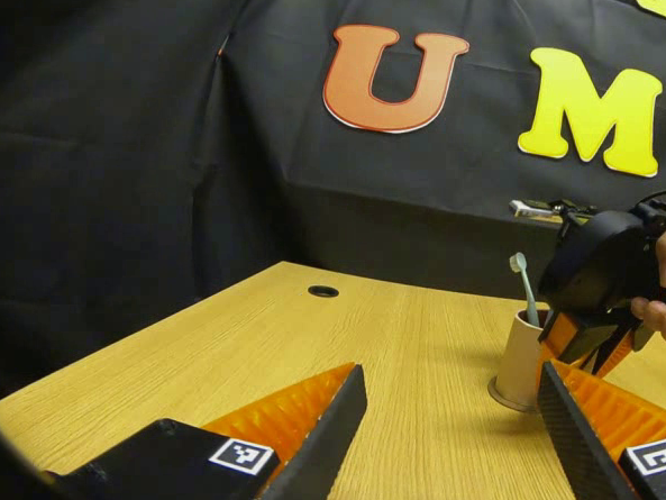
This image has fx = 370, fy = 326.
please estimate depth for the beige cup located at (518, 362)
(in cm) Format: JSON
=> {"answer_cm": 27.5}
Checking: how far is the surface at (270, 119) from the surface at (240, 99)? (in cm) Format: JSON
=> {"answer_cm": 8.9}
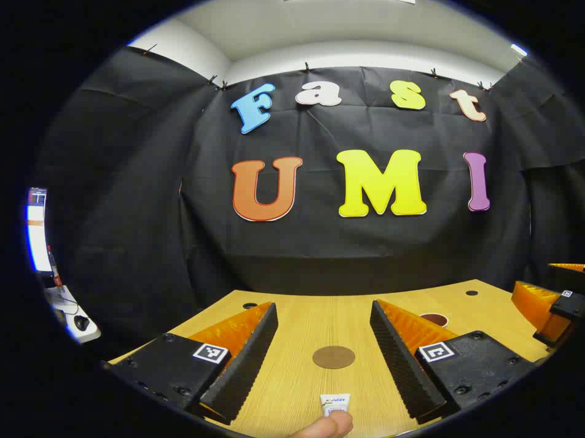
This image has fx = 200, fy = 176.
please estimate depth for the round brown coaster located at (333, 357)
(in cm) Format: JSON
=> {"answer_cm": 30.3}
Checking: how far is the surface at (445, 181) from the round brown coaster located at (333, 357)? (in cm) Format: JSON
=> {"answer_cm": 78.3}
